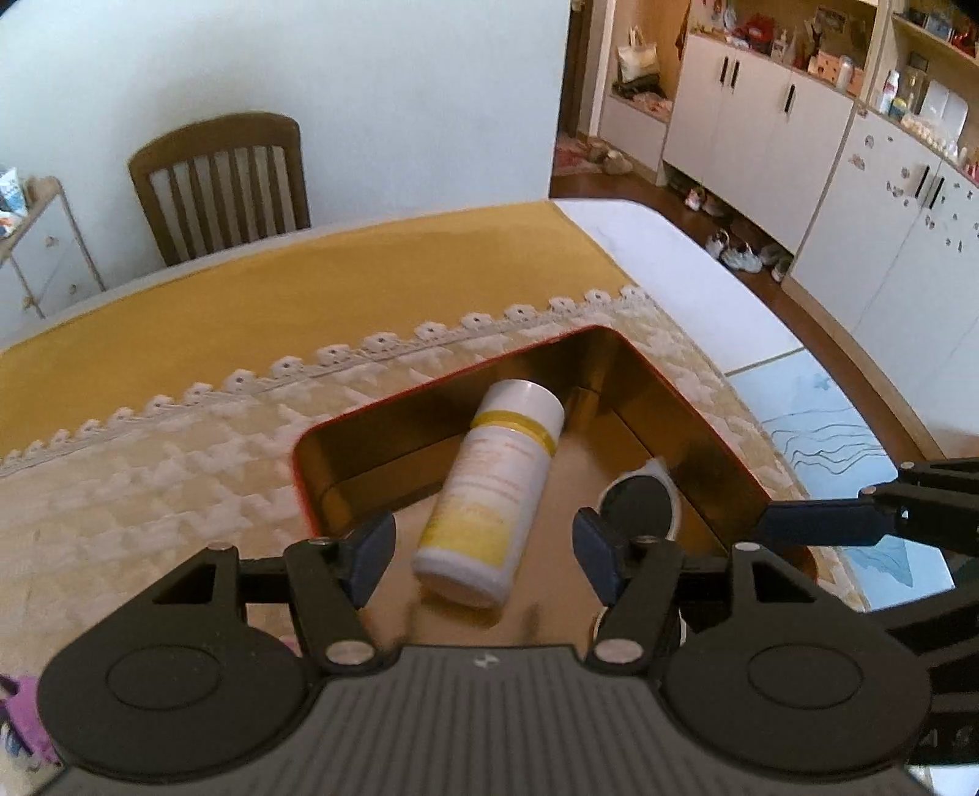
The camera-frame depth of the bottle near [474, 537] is 17.6cm.
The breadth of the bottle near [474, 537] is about 4.1cm.
